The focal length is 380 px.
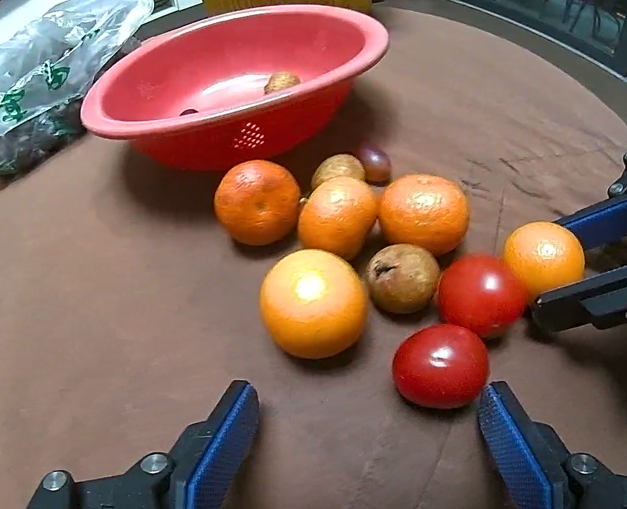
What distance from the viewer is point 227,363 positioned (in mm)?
141

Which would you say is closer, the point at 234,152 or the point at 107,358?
the point at 107,358

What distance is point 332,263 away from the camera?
0.127 metres

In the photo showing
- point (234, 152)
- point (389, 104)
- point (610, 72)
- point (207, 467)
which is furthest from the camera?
point (610, 72)

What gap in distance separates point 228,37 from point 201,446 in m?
0.302

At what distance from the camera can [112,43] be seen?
10.65 inches

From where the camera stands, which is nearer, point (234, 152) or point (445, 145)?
point (234, 152)

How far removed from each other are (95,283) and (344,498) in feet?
0.521

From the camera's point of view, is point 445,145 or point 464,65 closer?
point 445,145

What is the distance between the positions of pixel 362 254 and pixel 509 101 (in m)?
0.195

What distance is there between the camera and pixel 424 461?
4.30 inches

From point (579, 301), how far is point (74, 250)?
0.832 feet

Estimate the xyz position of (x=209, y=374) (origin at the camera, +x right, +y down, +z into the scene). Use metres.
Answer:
(-0.042, 0.046, 0.139)

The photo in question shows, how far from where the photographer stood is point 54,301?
172 millimetres

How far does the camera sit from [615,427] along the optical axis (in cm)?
10.0

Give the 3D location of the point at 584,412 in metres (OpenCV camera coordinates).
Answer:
(0.103, 0.060, 0.108)

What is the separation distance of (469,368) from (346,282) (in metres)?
0.048

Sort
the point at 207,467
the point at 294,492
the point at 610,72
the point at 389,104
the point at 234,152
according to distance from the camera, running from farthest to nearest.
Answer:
the point at 610,72
the point at 389,104
the point at 234,152
the point at 294,492
the point at 207,467

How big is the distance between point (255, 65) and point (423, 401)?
0.283 meters

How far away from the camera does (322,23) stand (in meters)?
0.249

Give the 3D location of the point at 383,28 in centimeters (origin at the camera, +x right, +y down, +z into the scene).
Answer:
(3.8, -14.5, 20.5)

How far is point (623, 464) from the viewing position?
9.0cm

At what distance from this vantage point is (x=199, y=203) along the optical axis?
20.1 cm
